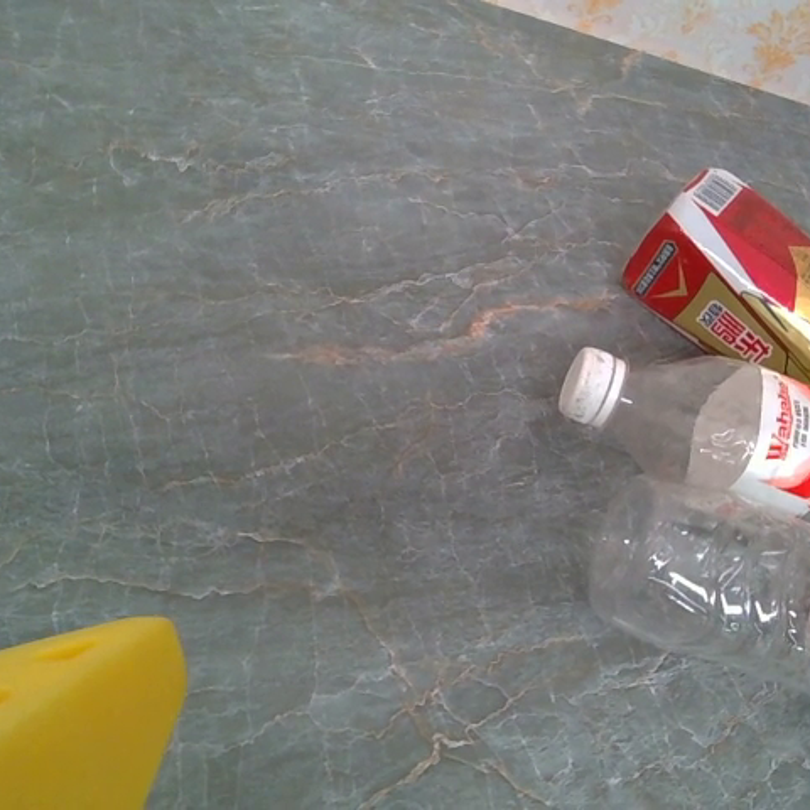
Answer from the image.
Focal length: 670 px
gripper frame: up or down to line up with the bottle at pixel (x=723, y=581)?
Shift down.
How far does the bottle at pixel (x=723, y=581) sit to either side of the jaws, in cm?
Roughly 7.2 centimeters right.
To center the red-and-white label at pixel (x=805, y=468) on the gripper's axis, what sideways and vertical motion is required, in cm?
You'd move 11.7 centimeters right and 6.4 centimeters down.
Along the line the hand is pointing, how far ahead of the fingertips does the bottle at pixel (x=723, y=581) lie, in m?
Around 0.108 meters forward.
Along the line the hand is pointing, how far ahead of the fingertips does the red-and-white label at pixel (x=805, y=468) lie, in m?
Around 0.158 meters to go.
